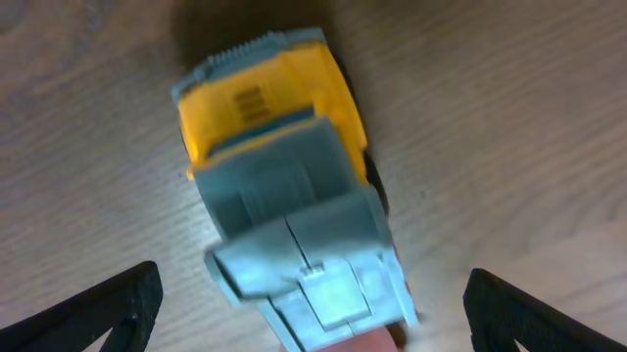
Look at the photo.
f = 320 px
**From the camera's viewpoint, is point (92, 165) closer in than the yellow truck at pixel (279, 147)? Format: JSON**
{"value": false}

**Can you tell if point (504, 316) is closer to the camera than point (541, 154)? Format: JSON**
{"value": true}

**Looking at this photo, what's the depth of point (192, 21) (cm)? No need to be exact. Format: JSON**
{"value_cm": 12}

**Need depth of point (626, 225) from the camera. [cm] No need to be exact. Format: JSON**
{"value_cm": 18}

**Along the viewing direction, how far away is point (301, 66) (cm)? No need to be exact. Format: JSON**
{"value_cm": 10}

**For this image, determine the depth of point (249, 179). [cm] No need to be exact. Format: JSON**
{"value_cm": 8}

